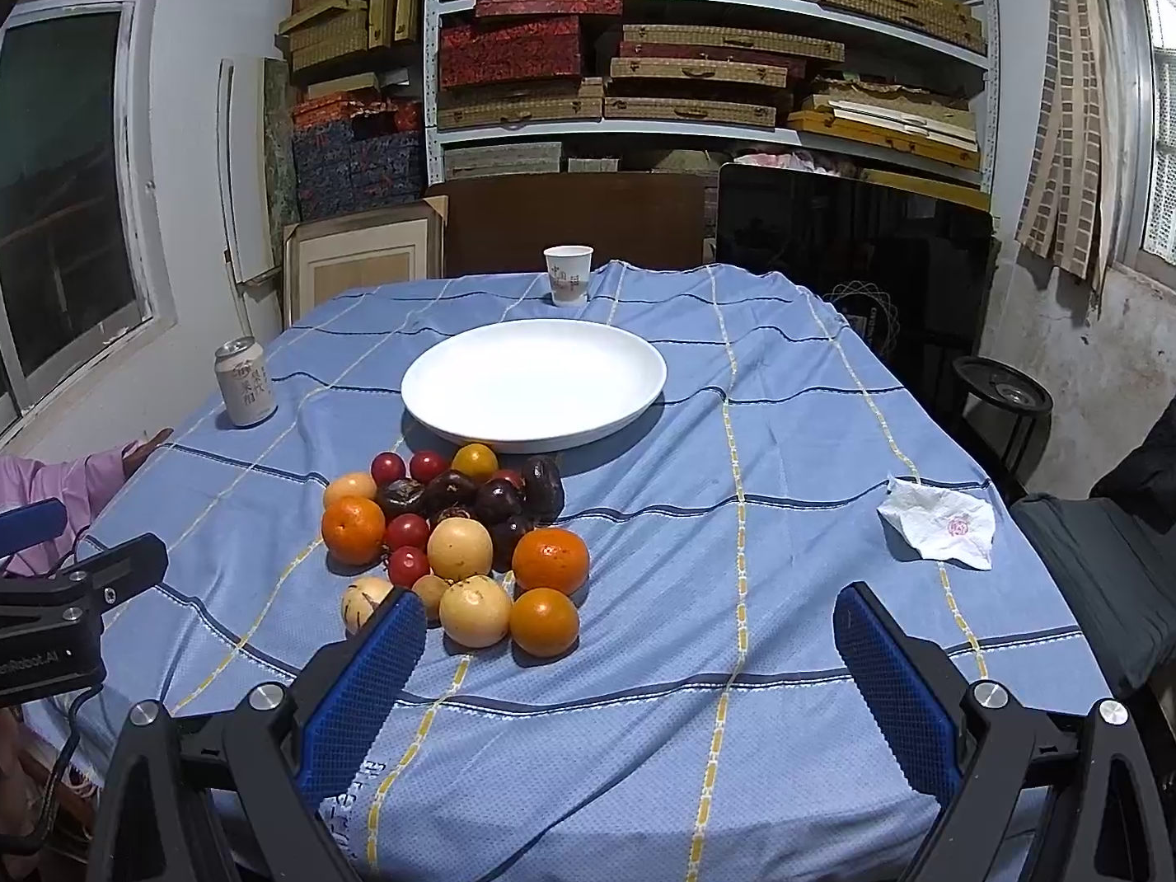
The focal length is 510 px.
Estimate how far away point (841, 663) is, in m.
0.249
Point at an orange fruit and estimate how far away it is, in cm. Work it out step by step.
Position in the image: (549, 555)
Edge pixels: (513, 555), (589, 564)
Apparent size = √((589 - 513)² + (564 - 555)²) = 77 px
Actual size ≈ 4.5 cm
Depth = focal length × actual size / apparent size = 510 × 4.5 / 77 = 29.8 cm
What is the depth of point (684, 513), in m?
0.363
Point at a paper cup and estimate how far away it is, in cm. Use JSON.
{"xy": [568, 262], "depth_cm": 70.3}
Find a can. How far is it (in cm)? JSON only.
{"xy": [238, 363], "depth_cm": 42.2}
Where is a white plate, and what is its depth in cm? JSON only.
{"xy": [522, 385], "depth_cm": 51.7}
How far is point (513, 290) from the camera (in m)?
0.814
